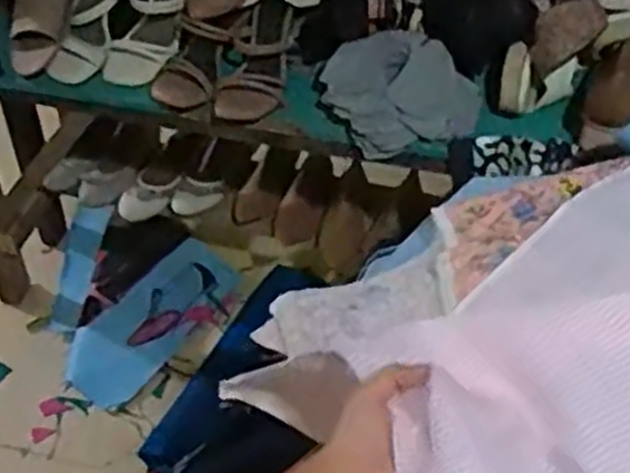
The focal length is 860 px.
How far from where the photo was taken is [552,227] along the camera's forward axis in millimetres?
742

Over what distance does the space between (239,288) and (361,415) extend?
125.8cm

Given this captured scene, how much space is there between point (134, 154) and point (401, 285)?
96.4 centimetres

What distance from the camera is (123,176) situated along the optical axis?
166.1 cm

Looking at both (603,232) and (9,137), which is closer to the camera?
(603,232)

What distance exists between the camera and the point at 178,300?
70.48 inches

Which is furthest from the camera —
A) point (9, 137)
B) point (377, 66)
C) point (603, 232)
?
point (9, 137)

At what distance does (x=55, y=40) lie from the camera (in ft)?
4.017

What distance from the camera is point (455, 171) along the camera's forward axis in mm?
1125

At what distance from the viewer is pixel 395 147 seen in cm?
112.5

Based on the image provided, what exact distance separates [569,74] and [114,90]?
65.0 cm

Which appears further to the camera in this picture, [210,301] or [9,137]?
[210,301]

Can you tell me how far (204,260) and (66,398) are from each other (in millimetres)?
402

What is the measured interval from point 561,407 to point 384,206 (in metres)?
1.031

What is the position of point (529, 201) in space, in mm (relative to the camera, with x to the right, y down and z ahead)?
(218, -36, 880)

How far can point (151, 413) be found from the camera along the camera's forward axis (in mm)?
1566

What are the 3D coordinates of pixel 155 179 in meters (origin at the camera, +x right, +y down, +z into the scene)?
(-0.294, -0.106, 1.576)

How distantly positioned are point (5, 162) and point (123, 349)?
1.491 feet

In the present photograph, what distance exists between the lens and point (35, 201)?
1518mm

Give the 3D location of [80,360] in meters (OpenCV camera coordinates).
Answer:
(-0.454, 0.241, 1.652)

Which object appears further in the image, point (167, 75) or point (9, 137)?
point (9, 137)

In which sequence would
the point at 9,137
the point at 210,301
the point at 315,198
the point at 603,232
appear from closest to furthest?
the point at 603,232 < the point at 9,137 < the point at 315,198 < the point at 210,301

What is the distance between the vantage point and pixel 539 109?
1.179 metres
